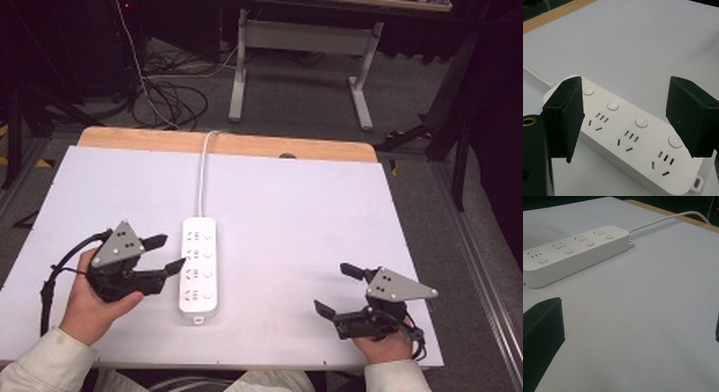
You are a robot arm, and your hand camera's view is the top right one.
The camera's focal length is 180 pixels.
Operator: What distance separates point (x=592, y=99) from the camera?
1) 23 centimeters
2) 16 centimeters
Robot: 1
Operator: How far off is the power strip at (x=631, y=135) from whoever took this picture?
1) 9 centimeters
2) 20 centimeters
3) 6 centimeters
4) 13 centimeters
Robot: 2
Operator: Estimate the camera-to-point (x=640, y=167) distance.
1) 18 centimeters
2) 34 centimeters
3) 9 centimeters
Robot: 1
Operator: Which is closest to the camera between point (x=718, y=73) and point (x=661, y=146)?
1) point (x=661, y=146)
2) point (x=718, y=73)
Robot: 1
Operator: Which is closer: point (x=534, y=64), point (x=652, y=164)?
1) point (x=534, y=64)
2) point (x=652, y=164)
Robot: 2
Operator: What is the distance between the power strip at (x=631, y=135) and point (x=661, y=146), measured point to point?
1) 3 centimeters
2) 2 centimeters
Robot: 1
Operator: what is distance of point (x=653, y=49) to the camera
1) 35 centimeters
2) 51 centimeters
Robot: 1
